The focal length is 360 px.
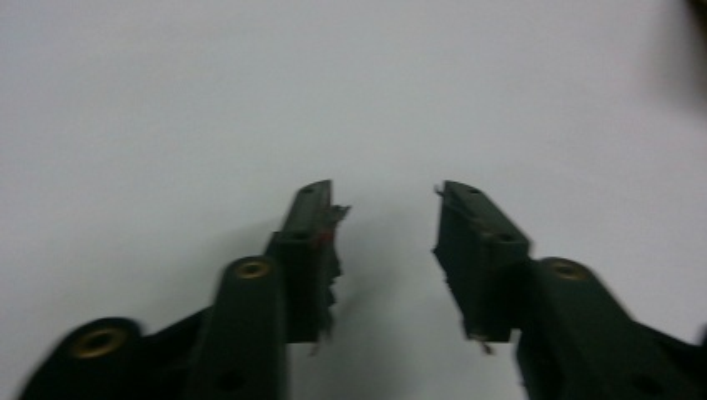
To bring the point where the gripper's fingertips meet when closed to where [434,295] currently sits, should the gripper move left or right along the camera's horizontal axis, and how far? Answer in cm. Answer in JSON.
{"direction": "right", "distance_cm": 1.9}

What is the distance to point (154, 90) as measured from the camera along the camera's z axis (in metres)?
0.170

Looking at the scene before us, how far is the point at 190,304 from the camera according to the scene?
0.121 meters

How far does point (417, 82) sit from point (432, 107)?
0.019 metres

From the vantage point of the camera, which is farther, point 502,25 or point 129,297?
point 502,25

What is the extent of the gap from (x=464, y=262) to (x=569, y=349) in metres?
0.032

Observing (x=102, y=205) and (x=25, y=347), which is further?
(x=102, y=205)

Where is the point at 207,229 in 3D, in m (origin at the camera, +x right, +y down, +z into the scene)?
(-0.055, 0.011, 0.136)

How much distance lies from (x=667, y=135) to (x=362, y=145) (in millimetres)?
160

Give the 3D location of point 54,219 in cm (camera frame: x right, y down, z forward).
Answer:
(-11.0, 0.7, 13.2)

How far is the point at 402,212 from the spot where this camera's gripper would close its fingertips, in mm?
37

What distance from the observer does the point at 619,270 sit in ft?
0.467

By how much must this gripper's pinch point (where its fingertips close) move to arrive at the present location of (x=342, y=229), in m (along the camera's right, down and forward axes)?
(-0.014, 0.009, 0.029)

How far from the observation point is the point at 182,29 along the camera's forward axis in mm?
196

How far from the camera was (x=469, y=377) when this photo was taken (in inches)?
4.62

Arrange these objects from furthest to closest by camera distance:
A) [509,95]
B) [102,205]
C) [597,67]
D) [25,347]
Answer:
[597,67] → [509,95] → [102,205] → [25,347]

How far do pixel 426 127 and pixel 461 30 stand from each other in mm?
86

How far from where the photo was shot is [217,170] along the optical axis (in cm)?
15.0

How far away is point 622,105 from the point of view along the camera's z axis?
7.66 inches

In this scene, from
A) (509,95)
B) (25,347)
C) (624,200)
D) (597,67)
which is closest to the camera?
(25,347)

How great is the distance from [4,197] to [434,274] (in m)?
0.164

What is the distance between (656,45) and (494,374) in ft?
0.782

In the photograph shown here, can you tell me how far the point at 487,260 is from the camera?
0.075 metres

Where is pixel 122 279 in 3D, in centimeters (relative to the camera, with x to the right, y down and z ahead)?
(-7.9, 2.7, 12.3)

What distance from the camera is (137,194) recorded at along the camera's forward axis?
0.140 meters

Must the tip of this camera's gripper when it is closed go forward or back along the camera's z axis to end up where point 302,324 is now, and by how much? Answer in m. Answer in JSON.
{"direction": "back", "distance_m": 0.032}
